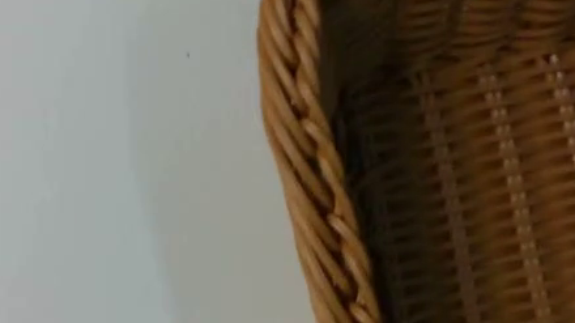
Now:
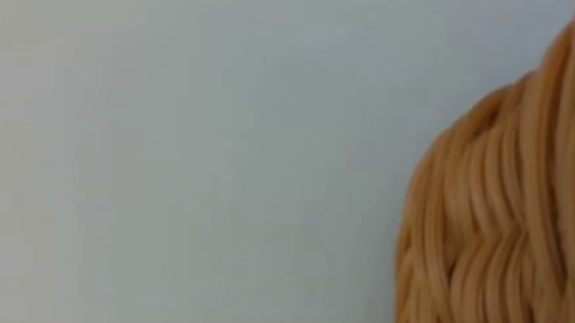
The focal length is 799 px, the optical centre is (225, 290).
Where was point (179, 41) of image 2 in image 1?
out of view
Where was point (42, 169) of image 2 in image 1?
out of view
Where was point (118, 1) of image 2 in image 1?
out of view
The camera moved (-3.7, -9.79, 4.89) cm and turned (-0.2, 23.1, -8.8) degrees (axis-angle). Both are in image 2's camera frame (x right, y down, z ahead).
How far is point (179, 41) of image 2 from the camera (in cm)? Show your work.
In image 1: out of view, so can't triangulate
Estimated depth ≈ 22.5 cm
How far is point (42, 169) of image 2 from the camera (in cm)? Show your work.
In image 1: out of view, so can't triangulate
Estimated depth ≈ 20.7 cm
